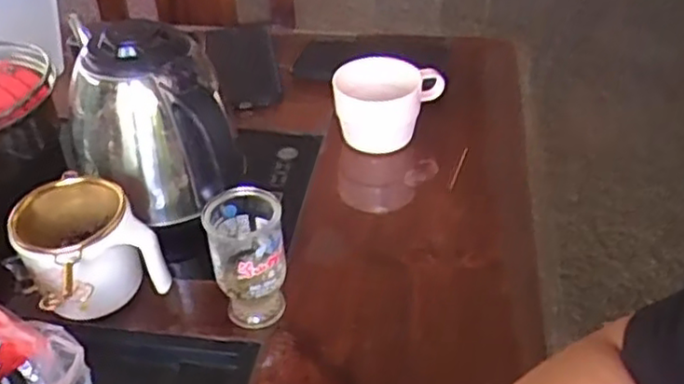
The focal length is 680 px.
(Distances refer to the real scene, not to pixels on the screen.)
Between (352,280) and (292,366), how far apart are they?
8.8 centimetres

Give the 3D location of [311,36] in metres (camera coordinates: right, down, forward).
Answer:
(-0.037, -0.190, 0.835)

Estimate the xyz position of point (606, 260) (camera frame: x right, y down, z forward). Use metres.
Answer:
(0.621, 0.161, 1.606)

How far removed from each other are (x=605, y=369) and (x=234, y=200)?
0.808 feet

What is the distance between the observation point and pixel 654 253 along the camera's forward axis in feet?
5.34

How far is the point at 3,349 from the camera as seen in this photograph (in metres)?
0.38

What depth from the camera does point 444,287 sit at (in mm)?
504

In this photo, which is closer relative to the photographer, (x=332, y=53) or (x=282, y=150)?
(x=282, y=150)

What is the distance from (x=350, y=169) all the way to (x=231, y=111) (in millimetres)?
148

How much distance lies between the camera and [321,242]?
1.765ft

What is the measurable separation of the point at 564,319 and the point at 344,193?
1.02 meters

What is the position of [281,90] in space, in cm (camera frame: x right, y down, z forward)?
(-6.7, -11.3, 76.5)

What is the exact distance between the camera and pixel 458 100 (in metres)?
0.67

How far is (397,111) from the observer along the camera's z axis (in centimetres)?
61.5

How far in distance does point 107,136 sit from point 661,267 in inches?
52.15

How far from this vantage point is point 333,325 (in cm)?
47.2

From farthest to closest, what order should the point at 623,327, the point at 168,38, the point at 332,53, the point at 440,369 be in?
1. the point at 332,53
2. the point at 168,38
3. the point at 440,369
4. the point at 623,327

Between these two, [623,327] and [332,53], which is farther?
[332,53]

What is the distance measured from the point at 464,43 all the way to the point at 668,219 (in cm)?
132.6

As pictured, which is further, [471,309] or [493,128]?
[493,128]

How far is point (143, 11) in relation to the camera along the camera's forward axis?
1588 mm

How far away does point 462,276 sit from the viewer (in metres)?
0.51

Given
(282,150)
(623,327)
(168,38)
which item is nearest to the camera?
(623,327)
